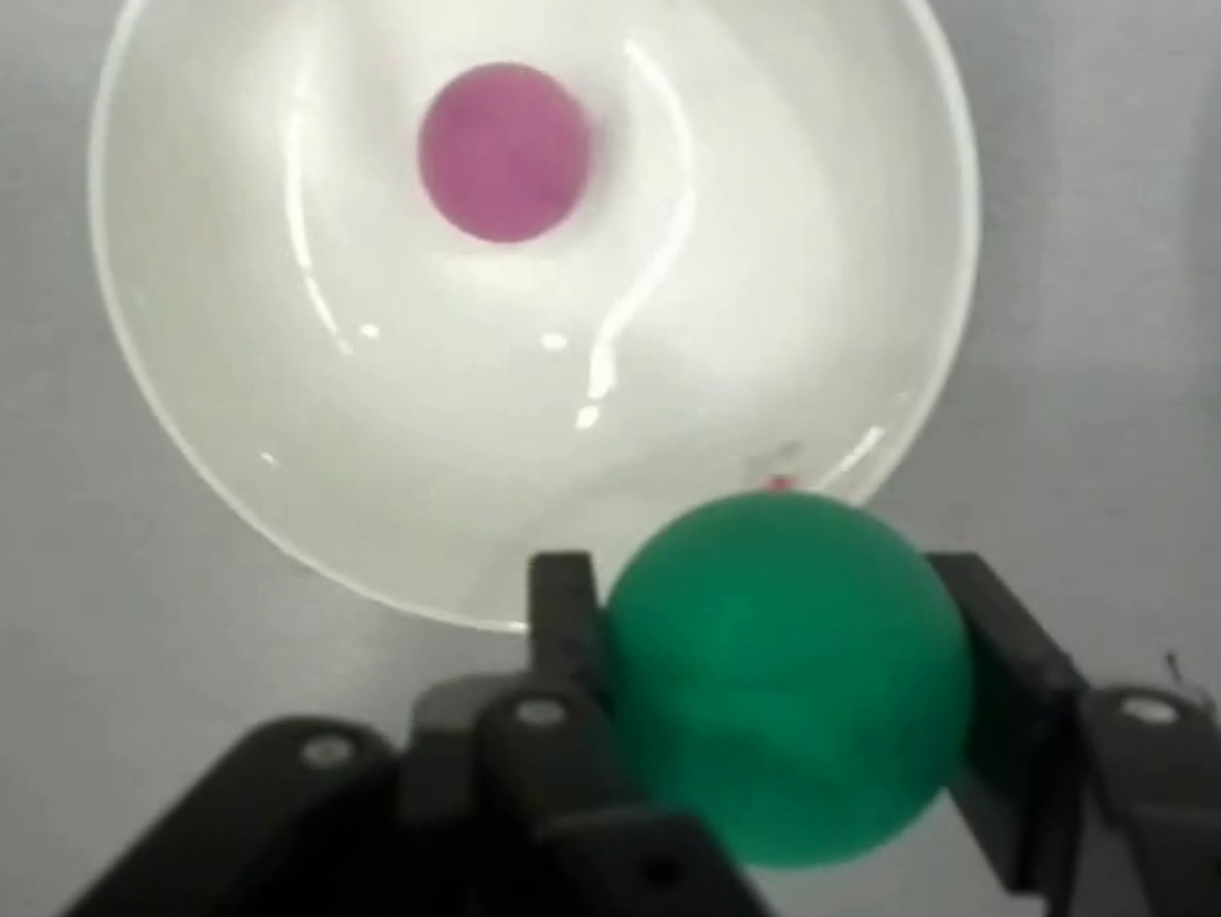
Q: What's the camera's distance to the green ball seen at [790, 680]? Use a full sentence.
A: The green ball seen at [790, 680] appears at a camera distance of 5.6 in.
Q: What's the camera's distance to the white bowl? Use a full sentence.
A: The white bowl appears at a camera distance of 13.4 in.
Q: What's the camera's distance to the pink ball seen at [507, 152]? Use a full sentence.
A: The pink ball seen at [507, 152] appears at a camera distance of 12.4 in.
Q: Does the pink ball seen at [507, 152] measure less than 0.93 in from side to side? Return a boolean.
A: False
